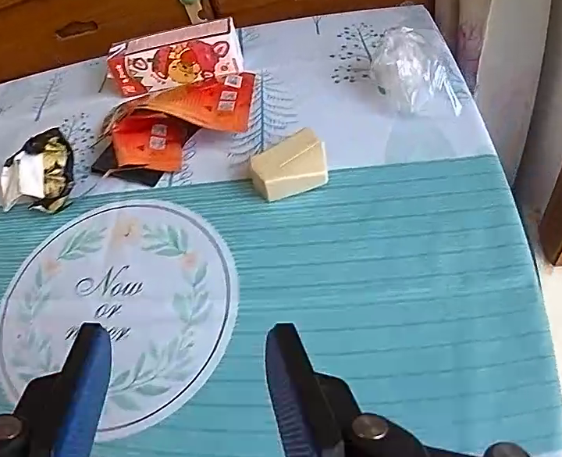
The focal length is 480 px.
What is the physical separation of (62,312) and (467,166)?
0.34 m

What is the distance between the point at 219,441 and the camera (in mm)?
273

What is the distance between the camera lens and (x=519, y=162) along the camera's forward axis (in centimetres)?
75.0

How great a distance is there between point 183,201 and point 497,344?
0.880 feet

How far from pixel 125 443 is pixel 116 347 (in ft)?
0.24

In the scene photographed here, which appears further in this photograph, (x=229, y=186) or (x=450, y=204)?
(x=229, y=186)

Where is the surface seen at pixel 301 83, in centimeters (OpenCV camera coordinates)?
(2.3, -14.1, 45.9)

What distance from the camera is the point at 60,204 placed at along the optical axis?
1.327ft

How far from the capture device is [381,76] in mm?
401

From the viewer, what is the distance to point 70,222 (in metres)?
0.40

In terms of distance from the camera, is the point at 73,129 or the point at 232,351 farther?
the point at 73,129

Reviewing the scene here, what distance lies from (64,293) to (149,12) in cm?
51.6

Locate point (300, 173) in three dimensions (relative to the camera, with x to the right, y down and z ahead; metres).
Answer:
(0.015, -0.042, 0.363)

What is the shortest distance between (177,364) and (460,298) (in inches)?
7.62

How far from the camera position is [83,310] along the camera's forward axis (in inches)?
13.56

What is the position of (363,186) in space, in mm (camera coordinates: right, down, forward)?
(65, -32, 372)

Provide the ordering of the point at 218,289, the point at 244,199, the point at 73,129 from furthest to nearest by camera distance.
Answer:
the point at 73,129
the point at 244,199
the point at 218,289

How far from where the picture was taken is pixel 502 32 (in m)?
0.52

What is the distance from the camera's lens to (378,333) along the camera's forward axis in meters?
0.30

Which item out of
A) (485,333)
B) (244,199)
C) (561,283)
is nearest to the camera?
(485,333)

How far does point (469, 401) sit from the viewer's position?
0.26 m

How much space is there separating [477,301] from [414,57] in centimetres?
21.0

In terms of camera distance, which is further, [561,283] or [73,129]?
[561,283]
